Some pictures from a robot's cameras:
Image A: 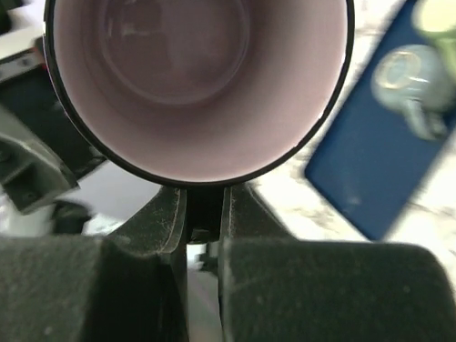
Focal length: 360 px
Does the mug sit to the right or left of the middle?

right

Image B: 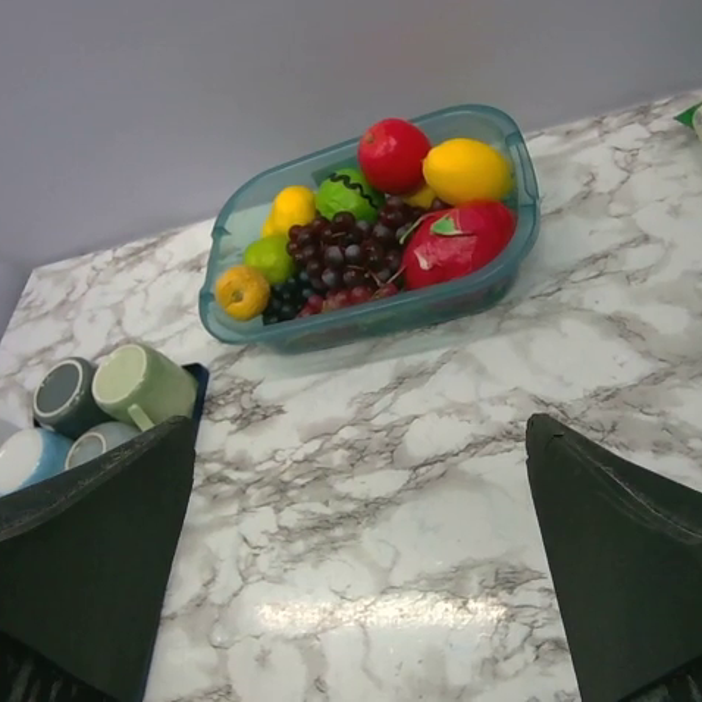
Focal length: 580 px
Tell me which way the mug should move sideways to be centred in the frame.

right

